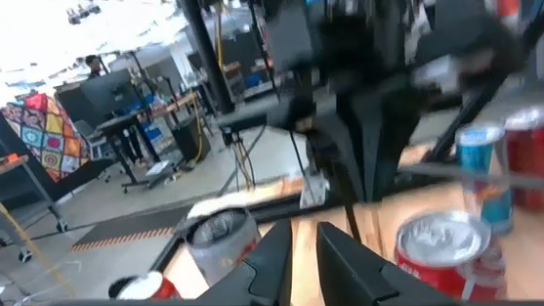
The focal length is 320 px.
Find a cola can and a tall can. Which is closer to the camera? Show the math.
Cola can: at (149, 286), depth ~ 35.3 cm
Tall can: at (224, 238), depth ~ 23.4 cm
Compare the depths: 23.4 < 35.3
Answer: tall can
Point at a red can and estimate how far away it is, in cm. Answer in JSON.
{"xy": [449, 253], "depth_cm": 18.6}
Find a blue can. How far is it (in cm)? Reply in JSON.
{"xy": [481, 147], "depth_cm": 35.9}
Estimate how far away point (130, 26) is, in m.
4.94
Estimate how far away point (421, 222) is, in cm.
21.9
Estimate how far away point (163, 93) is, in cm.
483.7
